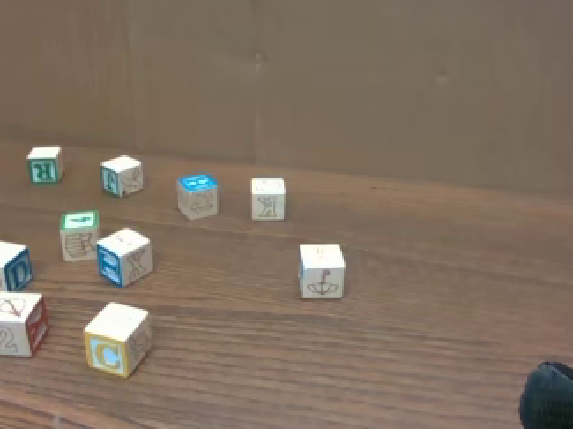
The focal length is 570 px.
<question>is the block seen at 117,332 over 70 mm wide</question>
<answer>no</answer>
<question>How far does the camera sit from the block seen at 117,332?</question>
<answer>The block seen at 117,332 has a depth from the camera of 34 cm.</answer>
